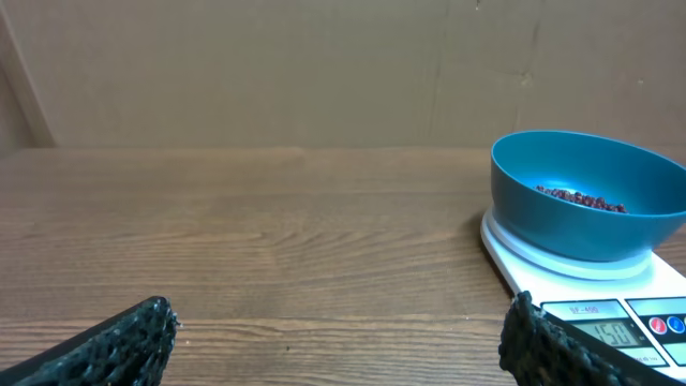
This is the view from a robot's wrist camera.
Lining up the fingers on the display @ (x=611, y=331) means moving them 20.5 centimetres right and 13.8 centimetres down.
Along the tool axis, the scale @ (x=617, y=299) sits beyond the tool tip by 14.8 centimetres.
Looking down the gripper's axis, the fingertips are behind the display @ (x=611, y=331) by 12.0 centimetres.
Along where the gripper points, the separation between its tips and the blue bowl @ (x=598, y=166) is 28.1 centimetres.
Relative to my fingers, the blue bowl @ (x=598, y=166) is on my right.
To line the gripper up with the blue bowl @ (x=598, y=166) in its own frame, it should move 27.7 centimetres right and 6.7 centimetres down.
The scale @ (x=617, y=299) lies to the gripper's right.
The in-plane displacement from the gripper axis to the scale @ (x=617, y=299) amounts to 22.8 centimetres right and 13.3 centimetres down.
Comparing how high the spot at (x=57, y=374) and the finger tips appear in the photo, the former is lower.
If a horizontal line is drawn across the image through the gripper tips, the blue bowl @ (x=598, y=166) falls above it.
